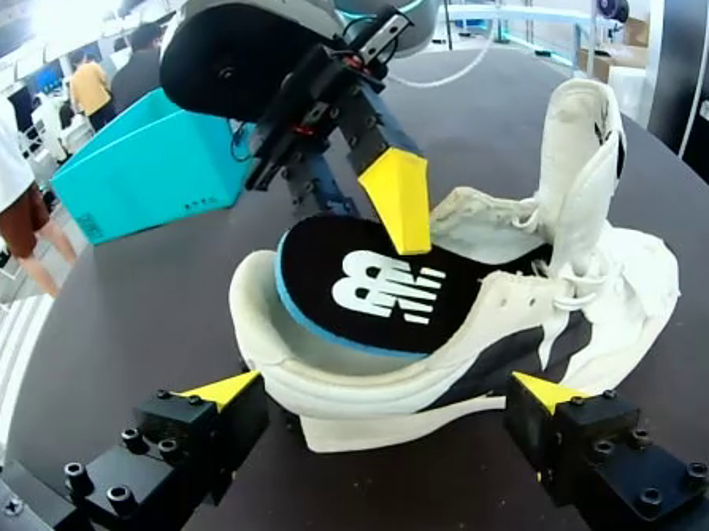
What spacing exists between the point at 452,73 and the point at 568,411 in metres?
0.732

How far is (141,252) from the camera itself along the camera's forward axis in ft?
1.261

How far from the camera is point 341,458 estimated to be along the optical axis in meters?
0.182

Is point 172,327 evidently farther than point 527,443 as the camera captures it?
Yes

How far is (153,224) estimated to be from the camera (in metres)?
0.415

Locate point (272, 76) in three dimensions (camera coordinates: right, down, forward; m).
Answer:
(-0.043, -0.093, 0.145)

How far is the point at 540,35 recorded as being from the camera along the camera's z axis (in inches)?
127.23

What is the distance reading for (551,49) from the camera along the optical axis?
312.0 cm

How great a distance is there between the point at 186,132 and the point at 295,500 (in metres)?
0.363

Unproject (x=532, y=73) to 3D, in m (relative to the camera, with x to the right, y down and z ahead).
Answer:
(0.384, -0.425, 0.575)

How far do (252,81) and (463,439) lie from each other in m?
0.228

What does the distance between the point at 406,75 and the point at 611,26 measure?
2369mm

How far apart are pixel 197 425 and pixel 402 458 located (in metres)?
0.151

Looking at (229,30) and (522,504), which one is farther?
(522,504)

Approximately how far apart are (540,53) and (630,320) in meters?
4.632

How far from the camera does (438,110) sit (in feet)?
1.597

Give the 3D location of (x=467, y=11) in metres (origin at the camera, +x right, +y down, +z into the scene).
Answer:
(0.665, -1.592, 1.570)

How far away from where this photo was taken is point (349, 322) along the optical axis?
0.116 meters

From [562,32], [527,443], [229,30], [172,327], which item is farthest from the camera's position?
[562,32]

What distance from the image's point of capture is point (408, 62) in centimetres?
73.1

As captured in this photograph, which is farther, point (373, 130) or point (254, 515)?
point (254, 515)

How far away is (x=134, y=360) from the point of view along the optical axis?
0.265m

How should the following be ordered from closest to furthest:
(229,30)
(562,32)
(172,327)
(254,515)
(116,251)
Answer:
(229,30) → (254,515) → (172,327) → (116,251) → (562,32)
